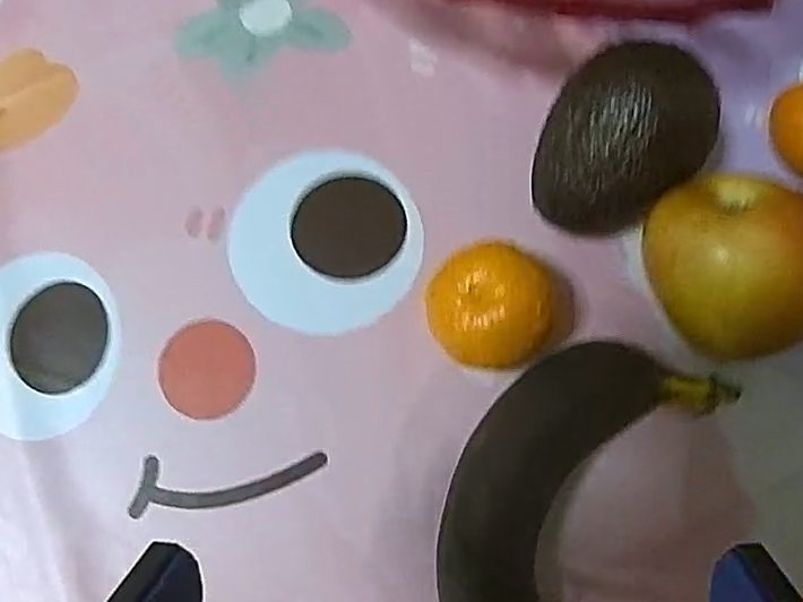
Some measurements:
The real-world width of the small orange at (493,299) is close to 4 centimeters.
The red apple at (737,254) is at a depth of 20 centimeters.
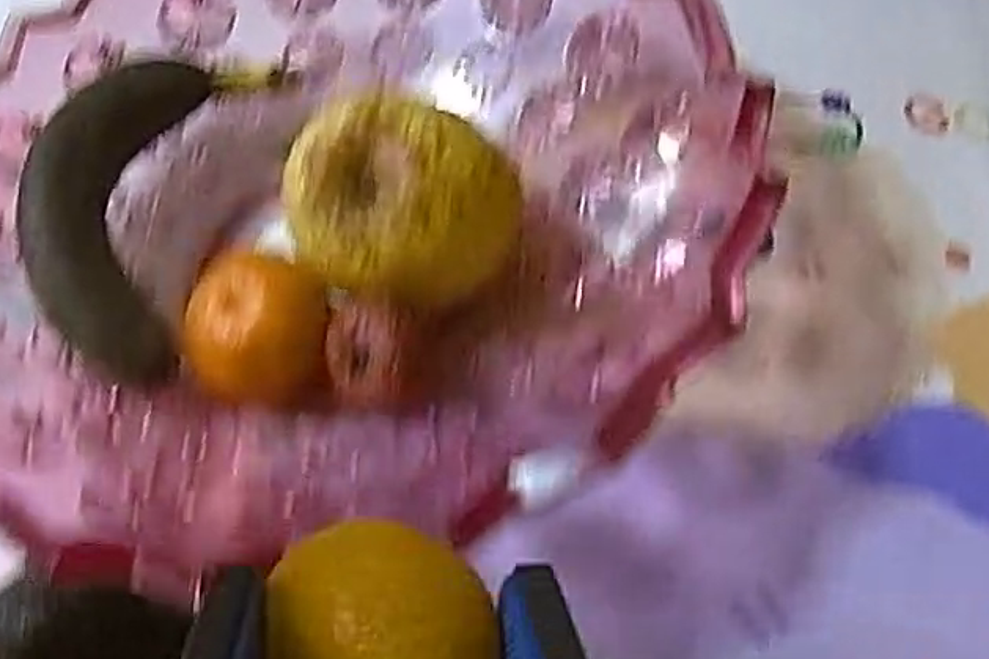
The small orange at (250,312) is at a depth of 28 centimeters.
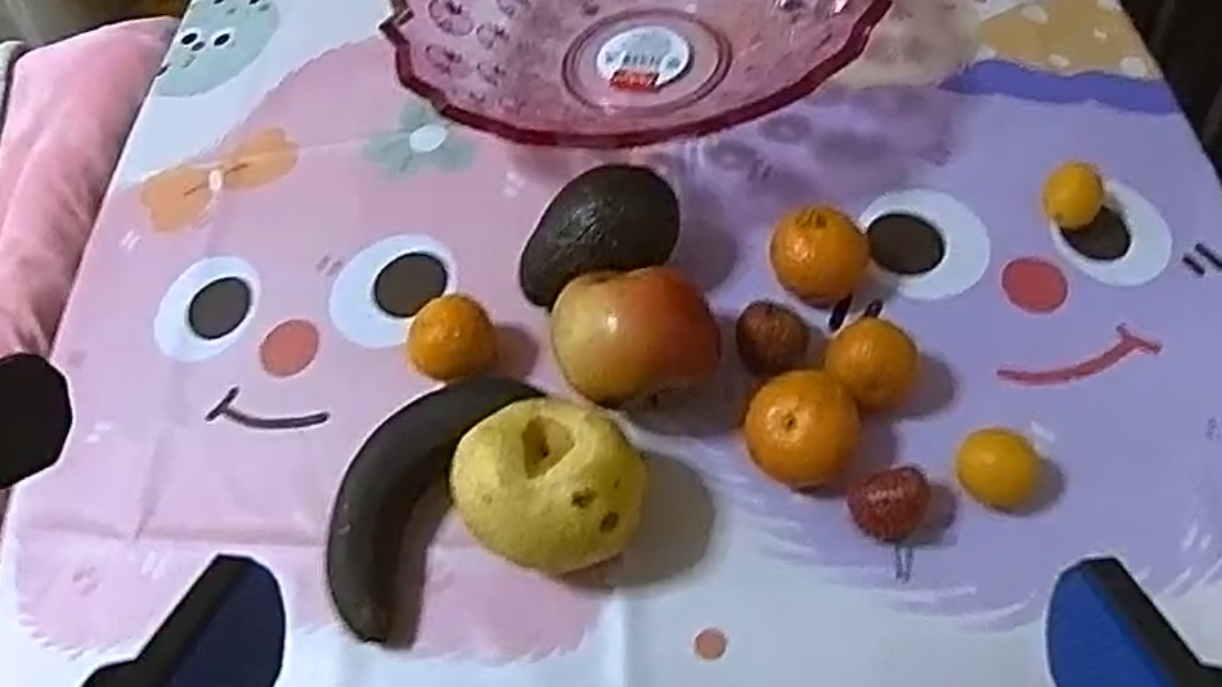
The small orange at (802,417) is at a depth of 36 centimeters.
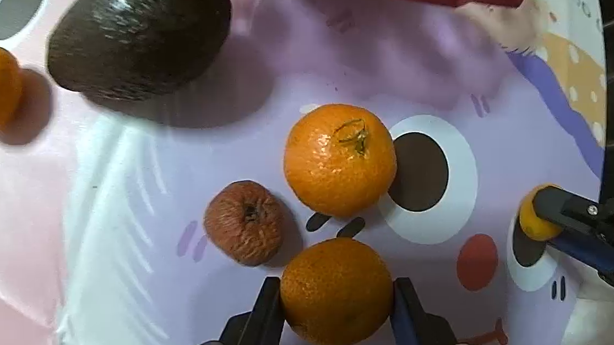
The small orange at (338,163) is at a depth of 12 centimeters.
